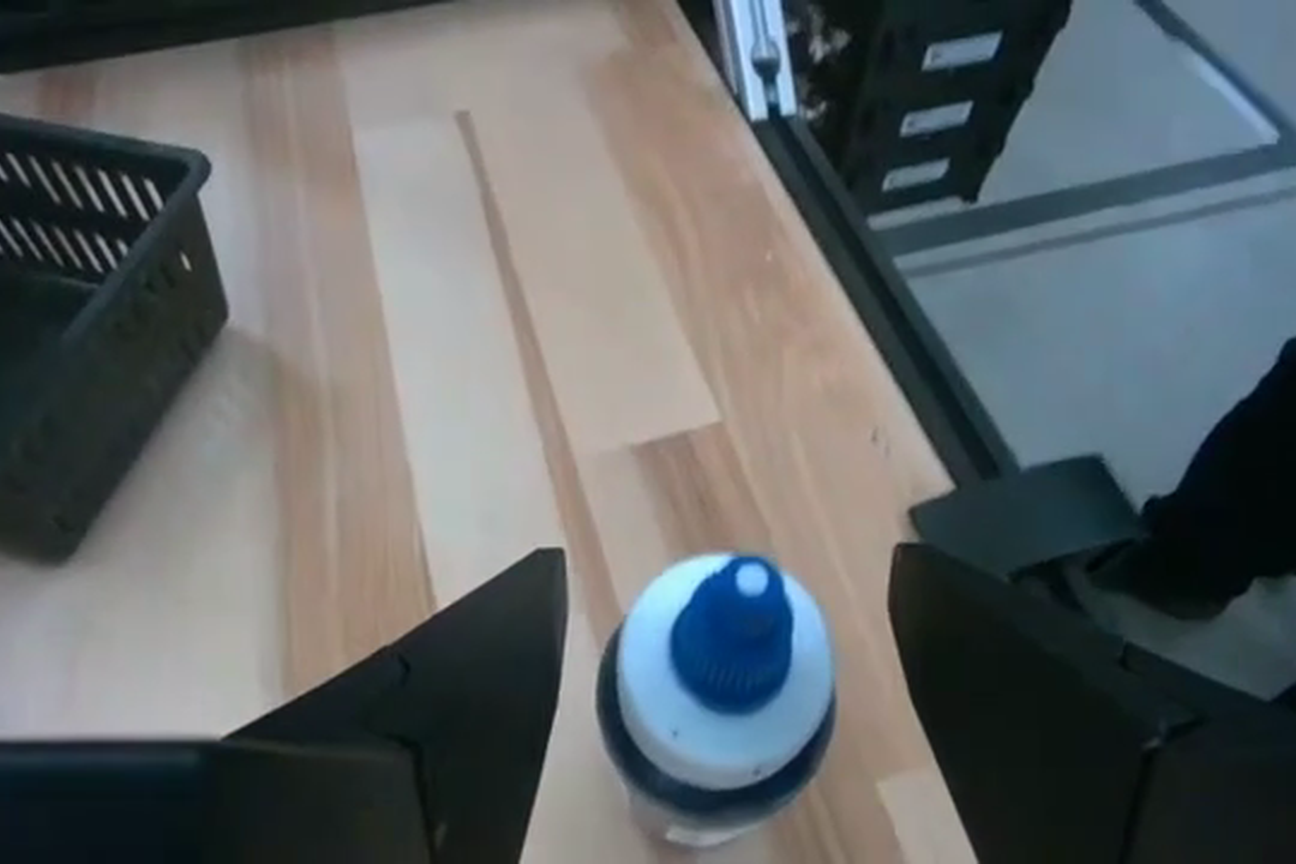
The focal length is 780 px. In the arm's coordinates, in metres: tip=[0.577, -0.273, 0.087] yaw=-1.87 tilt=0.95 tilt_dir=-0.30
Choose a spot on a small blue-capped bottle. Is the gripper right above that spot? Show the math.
Small blue-capped bottle: at (718, 651)
Spot straight below the gripper: (711, 735)
Error right in the picture ≈ -0.004 m
Error up in the picture ≈ -0.016 m, after correcting for the viewing angle (in raw pixels, the point is above the landing spot)
Picture right, in the arm's axes = (cos(yaw), sin(yaw)) = (cos(-1.87), sin(-1.87)) = (-0.295, -0.956)
Picture up, in the arm's axes = (-sin(yaw), cos(yaw)) = (0.956, -0.295)
Move = error right * picture right + error up * picture up = -0.004 * (-0.295, -0.956) + (-0.016) * (0.956, -0.295) = (-0.014, 0.009) m
Goal = tip + move = (0.577, -0.273) + (-0.014, 0.009) = (0.563, -0.264) m
Distance to move = sqrt((-0.014)^2 + 0.009^2) = 0.017 m
Lined up (within 0.02 m)? 0.017 < 0.02, so yes
